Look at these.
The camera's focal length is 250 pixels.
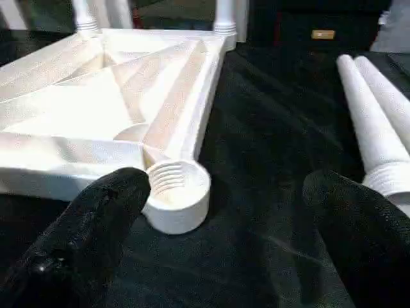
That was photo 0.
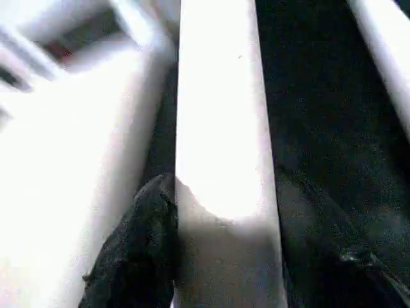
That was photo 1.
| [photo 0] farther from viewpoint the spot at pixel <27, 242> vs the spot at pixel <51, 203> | The spot at pixel <51, 203> |
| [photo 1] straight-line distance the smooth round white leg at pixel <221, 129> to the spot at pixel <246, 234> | 1.6 inches |
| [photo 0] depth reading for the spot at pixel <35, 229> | 7.9 inches |
